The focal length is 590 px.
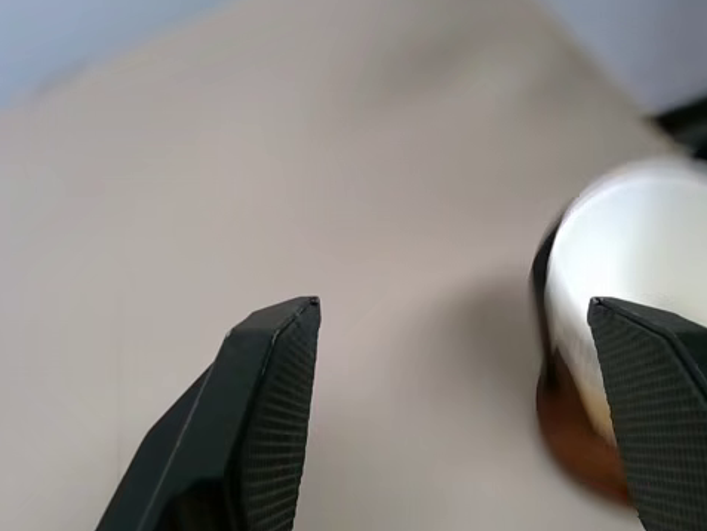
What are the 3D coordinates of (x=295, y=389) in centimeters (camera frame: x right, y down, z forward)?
(-0.8, 1.8, 8.3)

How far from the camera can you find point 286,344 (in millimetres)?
80

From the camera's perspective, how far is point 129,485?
0.062 meters

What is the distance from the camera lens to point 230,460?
0.061 meters

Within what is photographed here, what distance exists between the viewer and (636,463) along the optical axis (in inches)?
3.30

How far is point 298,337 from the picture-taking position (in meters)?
0.087

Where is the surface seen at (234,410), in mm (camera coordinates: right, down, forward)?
(-13, 16, 66)

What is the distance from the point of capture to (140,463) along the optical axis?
0.063 metres

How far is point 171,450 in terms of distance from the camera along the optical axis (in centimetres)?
6.3

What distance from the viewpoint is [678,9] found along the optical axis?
0.904 m

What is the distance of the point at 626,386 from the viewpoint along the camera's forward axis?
0.087m
